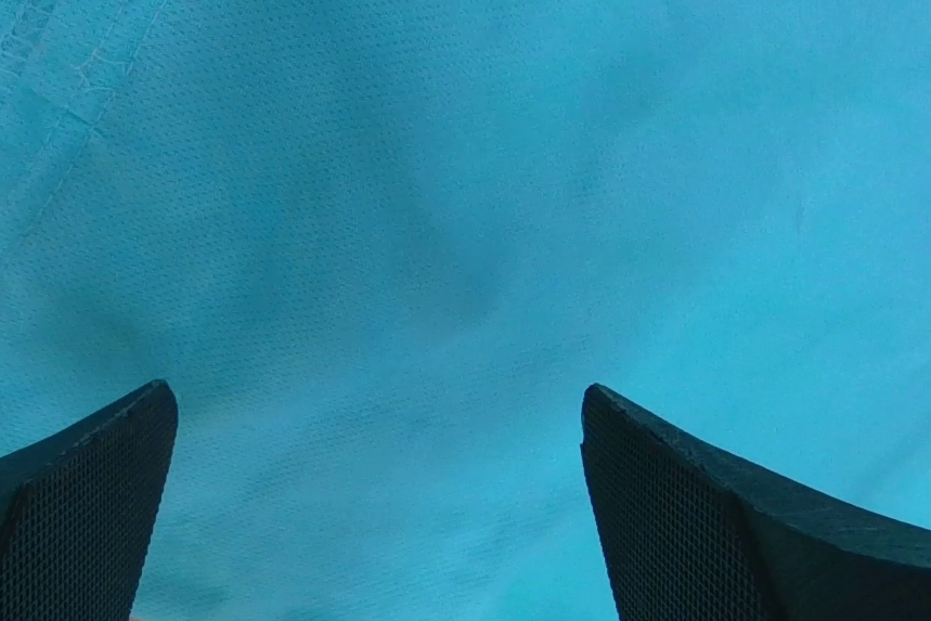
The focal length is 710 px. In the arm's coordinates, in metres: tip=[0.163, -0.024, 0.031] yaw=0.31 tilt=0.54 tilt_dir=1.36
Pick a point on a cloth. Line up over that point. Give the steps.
Cloth: pixel (460, 156)
Spot straight below the gripper: (347, 347)
Offset right in the image ~ 0.026 m
Offset up in the image ~ 0.045 m
Image right, in the arm's axes = (cos(yaw), sin(yaw)) = (cos(0.31), sin(0.31)) = (0.952, 0.305)
Image up, in the arm's axes = (-sin(yaw), cos(yaw)) = (-0.305, 0.952)
Move = offset right * image right + offset up * image up = 0.026 * (0.952, 0.305) + 0.045 * (-0.305, 0.952) = (0.011, 0.051) m
Target = tip + move = (0.163, -0.024) + (0.011, 0.051) = (0.174, 0.027) m
Distance to move = sqrt(0.011**2 + 0.051**2) = 0.052 m
Lined up before the move (within 0.02 m)? 0.052 >= 0.02, so no
